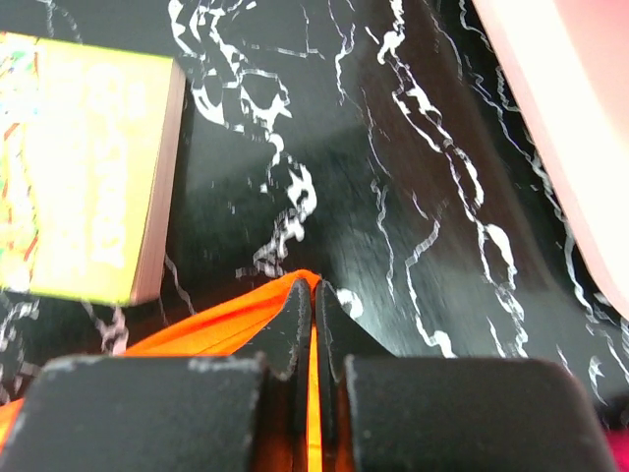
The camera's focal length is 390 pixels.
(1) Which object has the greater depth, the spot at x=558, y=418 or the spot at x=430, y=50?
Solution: spot at x=430, y=50
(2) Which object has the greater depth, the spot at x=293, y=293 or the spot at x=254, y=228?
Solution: spot at x=254, y=228
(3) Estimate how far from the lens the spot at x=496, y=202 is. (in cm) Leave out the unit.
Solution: 23.5
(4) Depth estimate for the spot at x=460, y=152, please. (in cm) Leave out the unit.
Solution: 23.3
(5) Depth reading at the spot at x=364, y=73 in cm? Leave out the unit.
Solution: 23.0
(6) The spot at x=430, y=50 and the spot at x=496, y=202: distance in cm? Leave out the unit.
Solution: 10.0
